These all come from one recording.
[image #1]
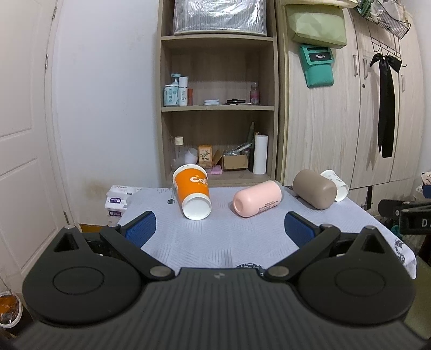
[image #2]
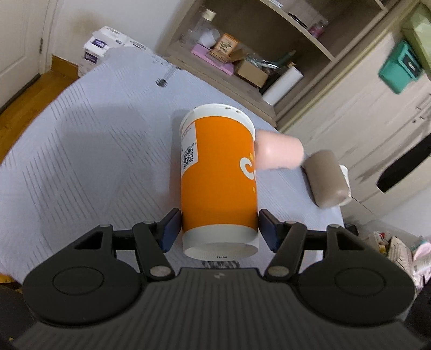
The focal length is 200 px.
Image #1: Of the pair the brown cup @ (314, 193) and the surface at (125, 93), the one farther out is the surface at (125, 93).
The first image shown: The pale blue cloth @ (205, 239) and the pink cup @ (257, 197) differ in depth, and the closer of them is the pale blue cloth.
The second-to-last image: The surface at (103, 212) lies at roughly 1.25 m from the camera.
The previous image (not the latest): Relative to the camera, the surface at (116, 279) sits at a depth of 0.05 m.
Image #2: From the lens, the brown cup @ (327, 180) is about 0.34 m away.
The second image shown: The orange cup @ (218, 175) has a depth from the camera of 0.14 m.
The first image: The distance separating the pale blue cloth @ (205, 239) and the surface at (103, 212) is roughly 1.22 m.
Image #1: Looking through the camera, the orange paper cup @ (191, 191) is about 0.41 m away.
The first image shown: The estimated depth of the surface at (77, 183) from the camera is 1.17 m.
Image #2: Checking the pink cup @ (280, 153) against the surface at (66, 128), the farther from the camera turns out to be the pink cup @ (280, 153).
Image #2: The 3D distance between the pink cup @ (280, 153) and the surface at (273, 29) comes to 0.71 m.
